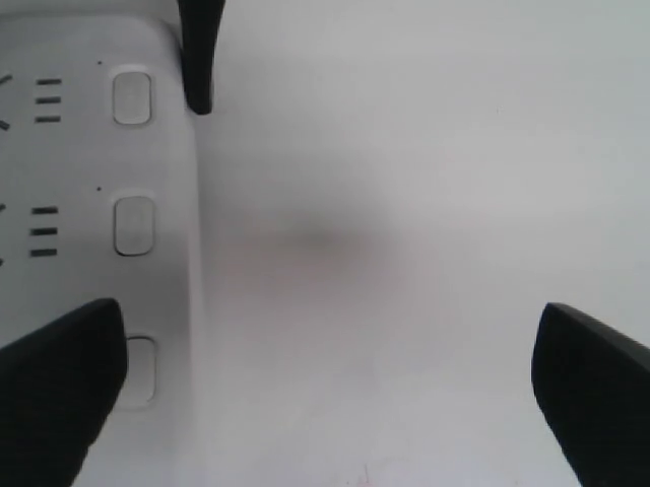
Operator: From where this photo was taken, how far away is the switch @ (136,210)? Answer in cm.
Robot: about 15.4 centimeters
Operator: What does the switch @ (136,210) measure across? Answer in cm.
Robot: about 1.1 centimeters
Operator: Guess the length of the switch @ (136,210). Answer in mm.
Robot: about 18 millimeters
